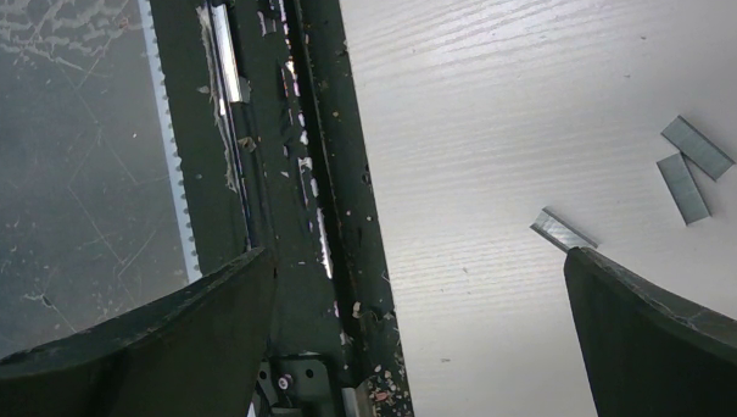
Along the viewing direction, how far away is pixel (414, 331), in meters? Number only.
0.336
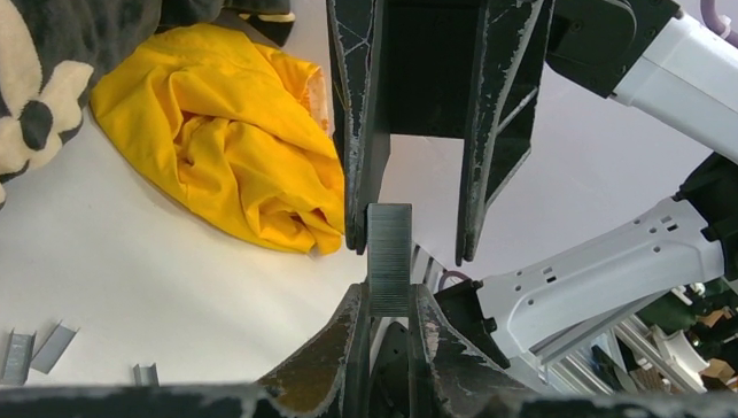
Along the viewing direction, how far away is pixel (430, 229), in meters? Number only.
0.786
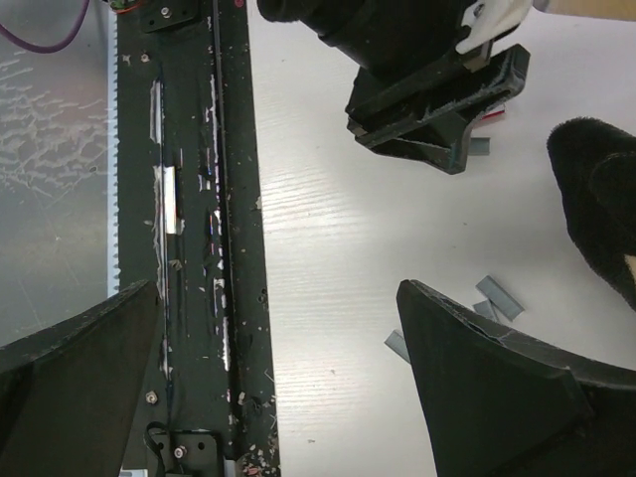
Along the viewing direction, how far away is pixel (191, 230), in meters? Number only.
0.407
